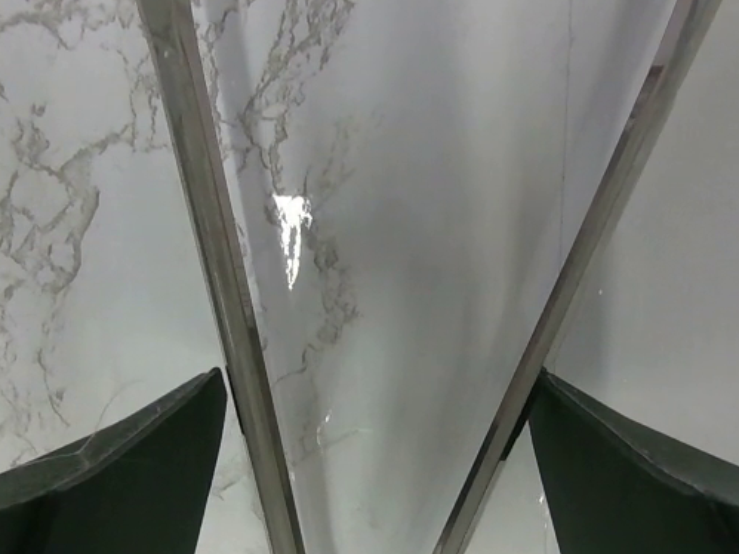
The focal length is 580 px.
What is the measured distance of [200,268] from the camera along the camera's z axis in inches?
6.26

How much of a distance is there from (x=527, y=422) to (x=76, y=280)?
0.132 meters

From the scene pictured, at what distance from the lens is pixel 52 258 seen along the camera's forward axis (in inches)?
6.50

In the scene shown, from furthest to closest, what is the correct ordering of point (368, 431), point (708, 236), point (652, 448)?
1. point (368, 431)
2. point (708, 236)
3. point (652, 448)

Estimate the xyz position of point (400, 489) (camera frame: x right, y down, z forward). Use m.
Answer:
(0.009, 0.060, 0.161)

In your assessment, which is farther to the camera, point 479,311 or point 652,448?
point 479,311

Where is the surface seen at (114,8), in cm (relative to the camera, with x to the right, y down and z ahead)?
(-6.5, -6.8, 15.2)

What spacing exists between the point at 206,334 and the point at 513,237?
0.087 m

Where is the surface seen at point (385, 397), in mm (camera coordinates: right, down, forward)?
(5, 33, 157)

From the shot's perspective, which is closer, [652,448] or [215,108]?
[652,448]

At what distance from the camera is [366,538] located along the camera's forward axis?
0.165 m

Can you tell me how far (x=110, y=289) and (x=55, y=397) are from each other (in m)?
0.040

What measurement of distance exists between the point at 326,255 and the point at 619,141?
3.05 inches

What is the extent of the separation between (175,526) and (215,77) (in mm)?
107

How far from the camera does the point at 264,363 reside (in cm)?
16.1

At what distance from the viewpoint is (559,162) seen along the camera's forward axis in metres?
0.141

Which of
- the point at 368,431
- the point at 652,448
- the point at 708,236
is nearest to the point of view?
the point at 652,448

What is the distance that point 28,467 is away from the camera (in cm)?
8.9

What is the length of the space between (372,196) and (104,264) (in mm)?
78

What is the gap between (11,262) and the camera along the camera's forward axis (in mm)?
167

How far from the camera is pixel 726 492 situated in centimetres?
7.2

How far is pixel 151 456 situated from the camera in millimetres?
103

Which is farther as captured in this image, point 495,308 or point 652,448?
point 495,308
